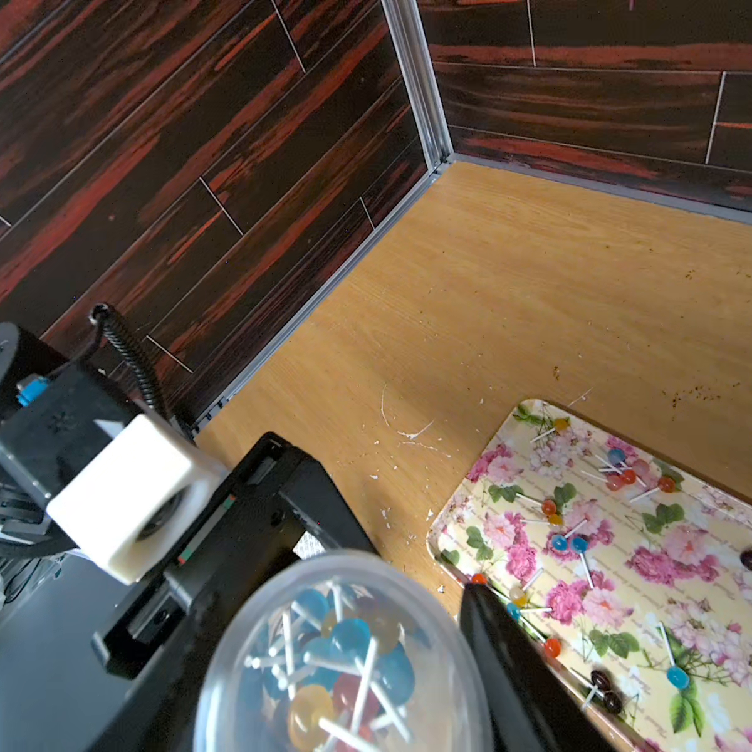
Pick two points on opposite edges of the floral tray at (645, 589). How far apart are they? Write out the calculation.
Physical span ~ 18.4 cm
Edge pixels: (603, 671), (702, 481)
Apparent span = sqrt((702 - 603)**2 + (671 - 481)**2) = 214 px
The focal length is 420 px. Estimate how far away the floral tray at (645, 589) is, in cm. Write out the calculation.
Depth = focal length * physical span / apparent span = 420 * 18.4 / 214 = 36.1 cm
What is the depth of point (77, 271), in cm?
59.8
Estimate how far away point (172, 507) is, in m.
0.111
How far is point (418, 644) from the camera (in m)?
0.079
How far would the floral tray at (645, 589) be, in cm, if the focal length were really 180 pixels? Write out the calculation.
Depth = focal length * physical span / apparent span = 180 * 18.4 / 214 = 15.5 cm
